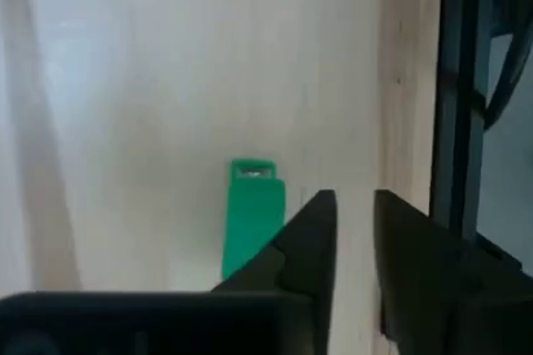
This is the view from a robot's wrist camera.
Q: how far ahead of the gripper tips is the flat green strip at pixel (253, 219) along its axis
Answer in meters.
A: 0.017 meters
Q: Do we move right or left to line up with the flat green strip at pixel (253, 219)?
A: Left
